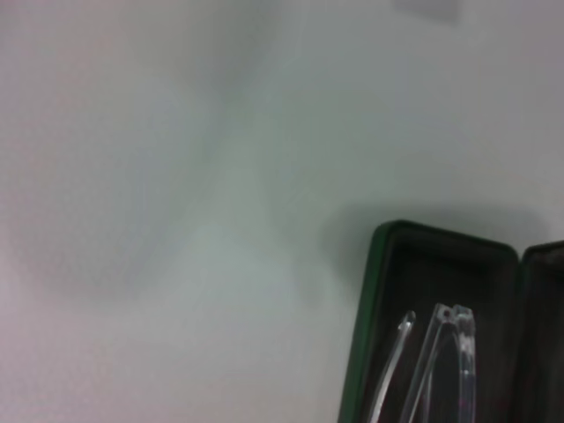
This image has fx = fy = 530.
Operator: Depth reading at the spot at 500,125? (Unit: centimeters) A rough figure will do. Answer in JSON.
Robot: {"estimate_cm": 27}
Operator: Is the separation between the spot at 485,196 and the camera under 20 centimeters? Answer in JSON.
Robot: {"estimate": false}
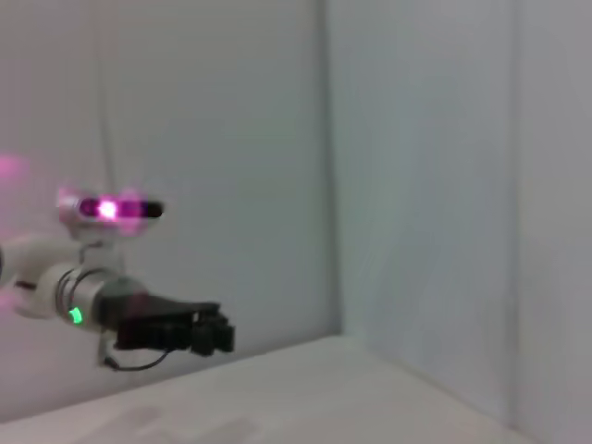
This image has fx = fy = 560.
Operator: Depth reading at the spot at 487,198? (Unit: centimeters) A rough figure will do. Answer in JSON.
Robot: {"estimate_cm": 64}
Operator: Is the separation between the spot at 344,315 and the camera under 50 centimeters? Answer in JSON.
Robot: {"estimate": false}
